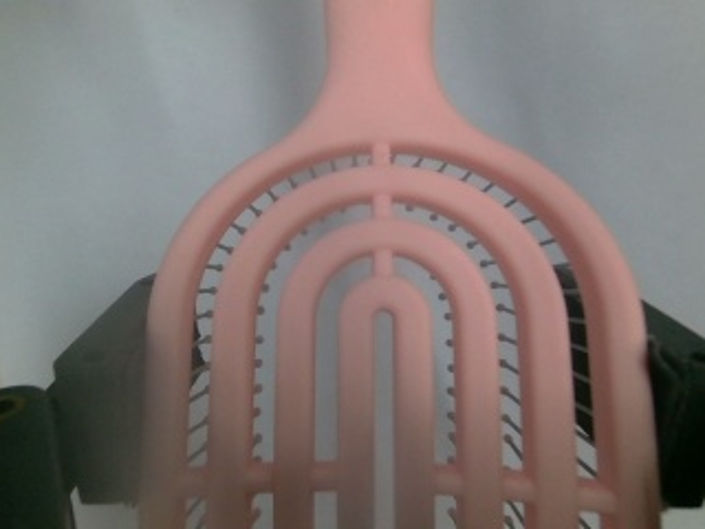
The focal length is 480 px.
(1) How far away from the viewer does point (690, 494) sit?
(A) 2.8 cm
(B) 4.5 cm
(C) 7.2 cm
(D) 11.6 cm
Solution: (C) 7.2 cm
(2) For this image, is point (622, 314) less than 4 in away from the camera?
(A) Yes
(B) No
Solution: (A) Yes
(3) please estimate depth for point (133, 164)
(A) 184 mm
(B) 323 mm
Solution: (A) 184 mm
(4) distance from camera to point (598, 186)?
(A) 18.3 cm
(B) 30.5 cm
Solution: (A) 18.3 cm
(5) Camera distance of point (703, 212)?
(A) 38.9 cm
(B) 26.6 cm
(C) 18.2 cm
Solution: (C) 18.2 cm
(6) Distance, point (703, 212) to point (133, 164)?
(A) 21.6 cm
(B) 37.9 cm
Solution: (A) 21.6 cm
